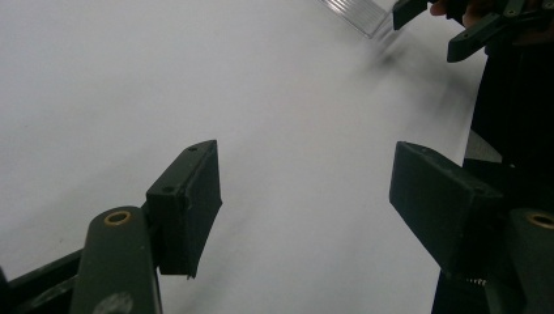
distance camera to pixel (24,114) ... 151 millimetres
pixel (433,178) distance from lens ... 82 millimetres
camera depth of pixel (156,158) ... 165 millimetres
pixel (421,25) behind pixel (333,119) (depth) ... 170 millimetres
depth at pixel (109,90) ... 176 millimetres
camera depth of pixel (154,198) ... 71 millimetres
